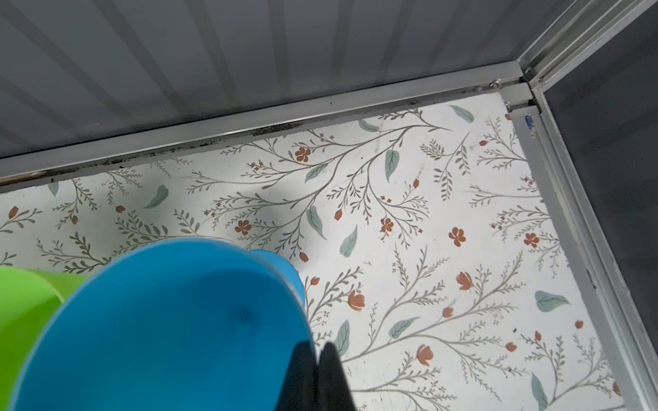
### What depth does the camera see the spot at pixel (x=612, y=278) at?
14.6 in.

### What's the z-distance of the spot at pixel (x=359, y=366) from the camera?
11.8 in.

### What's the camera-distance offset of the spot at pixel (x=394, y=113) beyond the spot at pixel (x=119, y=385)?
9.5 in.

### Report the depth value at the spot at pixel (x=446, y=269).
12.6 in.

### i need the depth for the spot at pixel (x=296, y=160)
13.1 in.

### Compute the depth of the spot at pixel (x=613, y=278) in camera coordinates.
14.6 in.

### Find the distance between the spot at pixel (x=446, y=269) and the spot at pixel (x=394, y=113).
6.4 in.

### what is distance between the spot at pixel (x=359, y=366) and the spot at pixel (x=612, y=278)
11.8 in.

